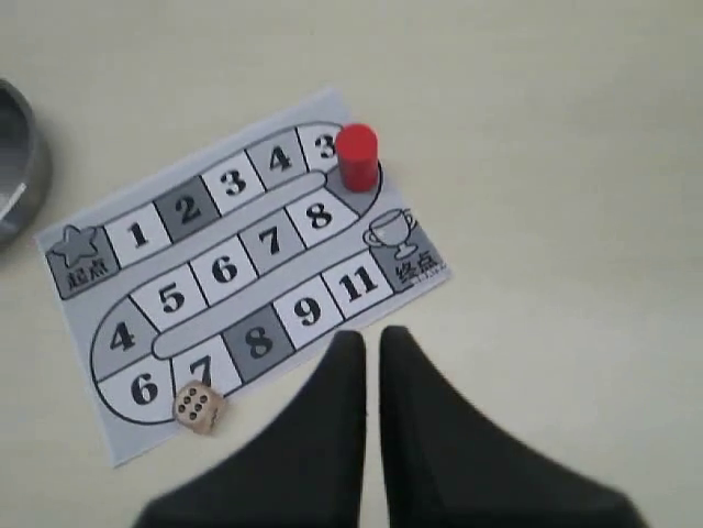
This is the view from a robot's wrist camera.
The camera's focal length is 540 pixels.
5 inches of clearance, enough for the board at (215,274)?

No.

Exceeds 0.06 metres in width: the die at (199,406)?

No.

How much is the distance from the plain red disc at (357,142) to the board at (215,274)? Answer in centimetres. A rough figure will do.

Roughly 16 centimetres in a straight line.

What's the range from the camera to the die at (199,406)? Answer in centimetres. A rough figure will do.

About 39 centimetres.

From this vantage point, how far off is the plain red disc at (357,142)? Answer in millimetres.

I'd estimate 427 millimetres.

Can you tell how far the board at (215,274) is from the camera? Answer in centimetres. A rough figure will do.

45 centimetres, roughly.

